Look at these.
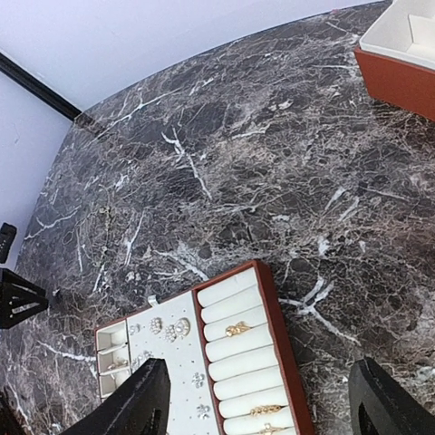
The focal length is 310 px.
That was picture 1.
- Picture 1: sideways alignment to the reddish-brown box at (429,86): 125 mm right.
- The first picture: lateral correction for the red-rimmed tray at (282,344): Right.
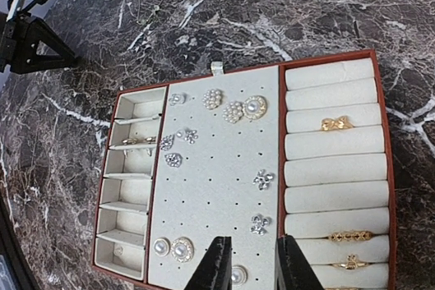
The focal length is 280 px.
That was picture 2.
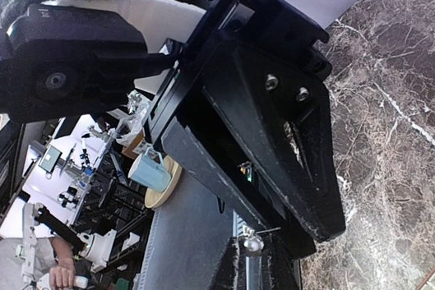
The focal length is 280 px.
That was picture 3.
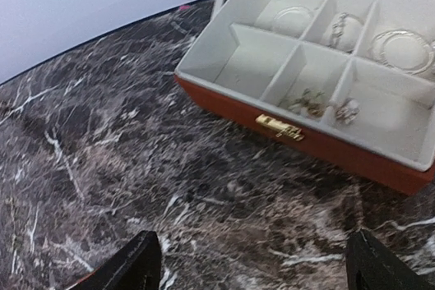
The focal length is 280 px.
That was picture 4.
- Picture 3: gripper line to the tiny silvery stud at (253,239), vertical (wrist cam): 10 mm up.
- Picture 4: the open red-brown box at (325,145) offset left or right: 53 mm right.
